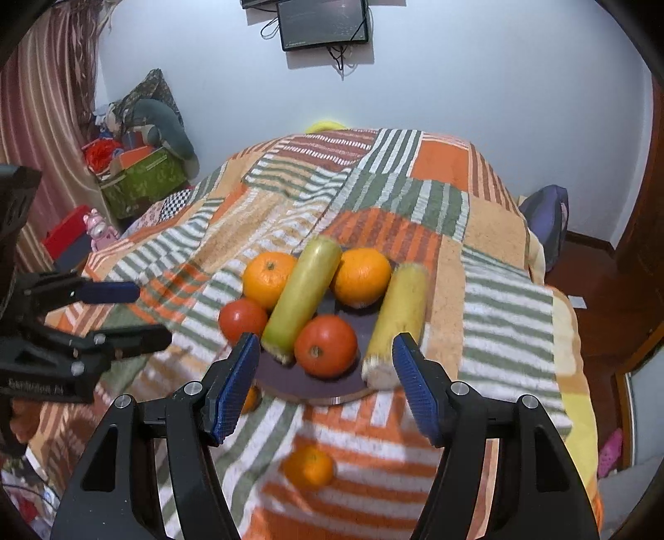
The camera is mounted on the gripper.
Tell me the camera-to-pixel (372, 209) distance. 0.36m.
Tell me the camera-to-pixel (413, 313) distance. 0.19m.
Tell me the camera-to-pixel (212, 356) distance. 0.23m.
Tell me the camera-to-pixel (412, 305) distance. 0.19m.
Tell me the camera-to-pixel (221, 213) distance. 0.40m.
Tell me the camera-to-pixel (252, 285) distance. 0.24m.
